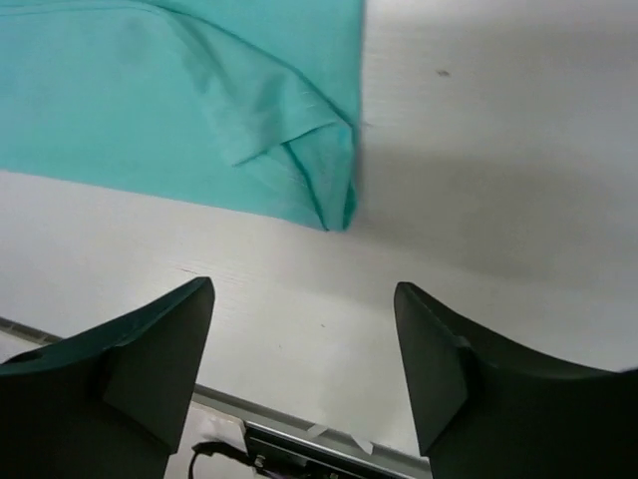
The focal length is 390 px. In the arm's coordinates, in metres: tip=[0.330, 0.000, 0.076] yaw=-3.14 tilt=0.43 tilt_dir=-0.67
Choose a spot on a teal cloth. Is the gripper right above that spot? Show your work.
Teal cloth: pixel (220, 104)
Spot straight below the gripper: (351, 205)
Offset right in the image ≈ -0.070 m
Offset up in the image ≈ 0.044 m
Image right, in the arm's axes = (cos(yaw), sin(yaw)) = (cos(-3.14), sin(-3.14)) = (-1.000, -0.002)
Image up, in the arm's axes = (-sin(yaw), cos(yaw)) = (0.002, -1.000)
Move = offset right × image right + offset up × image up = -0.070 × (-1.000, -0.002) + 0.044 × (0.002, -1.000) = (0.070, -0.044) m
New position = tip + move = (0.330, 0.000) + (0.070, -0.044) = (0.400, -0.044) m
Distance to move = √(0.070² + (-0.044)²) = 0.083 m
Lined up (within 0.02 m)? 0.083 ≥ 0.02, so no
